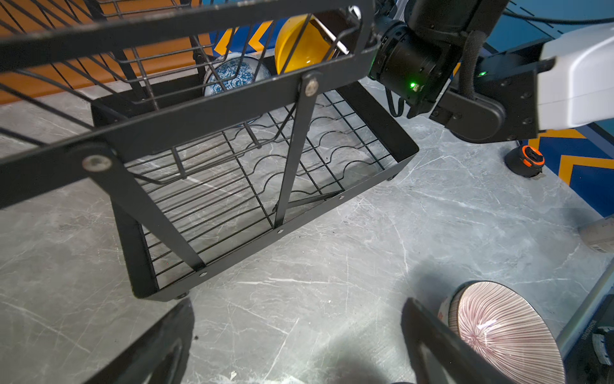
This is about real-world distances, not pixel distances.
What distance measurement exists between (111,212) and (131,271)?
136 millimetres

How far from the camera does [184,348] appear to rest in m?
0.084

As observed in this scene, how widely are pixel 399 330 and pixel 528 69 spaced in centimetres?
29.6

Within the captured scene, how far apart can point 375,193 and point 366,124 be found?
14.1 centimetres

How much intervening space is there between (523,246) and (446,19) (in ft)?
1.297

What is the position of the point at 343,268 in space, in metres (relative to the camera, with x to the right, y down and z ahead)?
(0.065, 0.110, 0.315)

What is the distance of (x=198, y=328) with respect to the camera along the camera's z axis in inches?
10.22

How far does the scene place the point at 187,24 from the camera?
7.2 centimetres

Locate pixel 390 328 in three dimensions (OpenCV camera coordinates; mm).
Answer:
(123, 176, 287)

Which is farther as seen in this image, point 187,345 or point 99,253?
point 99,253

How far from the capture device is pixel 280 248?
315mm

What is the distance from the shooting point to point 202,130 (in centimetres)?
9.7

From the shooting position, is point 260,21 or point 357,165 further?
point 357,165

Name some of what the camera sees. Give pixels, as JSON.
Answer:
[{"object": "blue-white floral bowl", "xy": [244, 76]}]

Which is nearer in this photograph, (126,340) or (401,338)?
(126,340)

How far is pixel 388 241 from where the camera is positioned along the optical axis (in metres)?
0.343

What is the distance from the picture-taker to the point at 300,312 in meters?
0.282

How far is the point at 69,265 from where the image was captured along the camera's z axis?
0.270 meters
